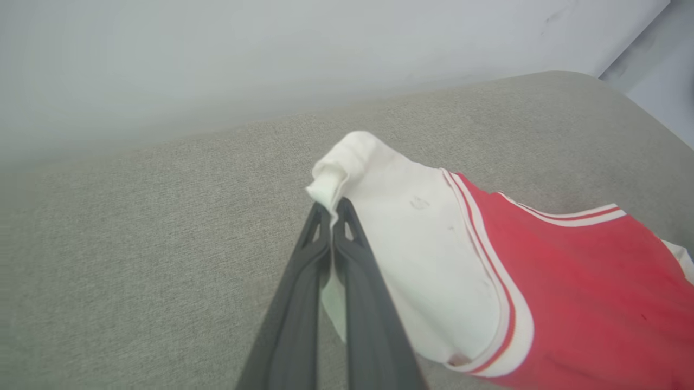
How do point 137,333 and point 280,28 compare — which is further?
point 280,28

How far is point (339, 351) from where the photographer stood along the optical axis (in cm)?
17.8

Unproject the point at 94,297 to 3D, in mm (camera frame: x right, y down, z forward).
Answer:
(-180, 80, 180)

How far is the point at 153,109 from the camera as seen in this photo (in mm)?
396

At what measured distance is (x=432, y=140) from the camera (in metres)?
0.310

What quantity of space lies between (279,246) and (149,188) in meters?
0.139

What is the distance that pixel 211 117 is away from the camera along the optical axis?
44.6 centimetres

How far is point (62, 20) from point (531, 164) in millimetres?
558

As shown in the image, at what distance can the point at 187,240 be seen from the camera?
0.694 ft

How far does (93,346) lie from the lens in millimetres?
163

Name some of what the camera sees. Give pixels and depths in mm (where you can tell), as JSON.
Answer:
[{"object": "pale wall", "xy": [270, 65], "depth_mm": 417}, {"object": "bunched sleeve", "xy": [412, 244]}]

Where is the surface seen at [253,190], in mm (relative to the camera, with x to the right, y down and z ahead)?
(-86, 4, 246)

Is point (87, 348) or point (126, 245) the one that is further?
point (126, 245)

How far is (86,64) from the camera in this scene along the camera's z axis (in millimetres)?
316

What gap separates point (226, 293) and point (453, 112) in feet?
1.095

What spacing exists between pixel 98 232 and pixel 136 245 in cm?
4.0

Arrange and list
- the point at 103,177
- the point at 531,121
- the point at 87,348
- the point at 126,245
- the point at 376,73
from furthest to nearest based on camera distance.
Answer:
the point at 376,73 → the point at 531,121 → the point at 103,177 → the point at 126,245 → the point at 87,348

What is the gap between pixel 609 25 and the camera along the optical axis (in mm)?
677
